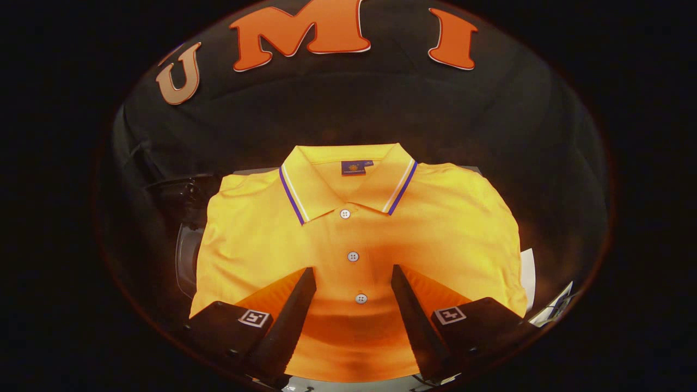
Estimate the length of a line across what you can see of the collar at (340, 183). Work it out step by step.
True size: about 16.5 cm
Edge pixels: (283, 185), (410, 182)
Apparent size = sqrt((410 - 283)^2 + (185 - 182)^2) = 127 px
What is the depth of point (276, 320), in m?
0.07
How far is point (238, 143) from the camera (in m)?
0.52
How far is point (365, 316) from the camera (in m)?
0.13
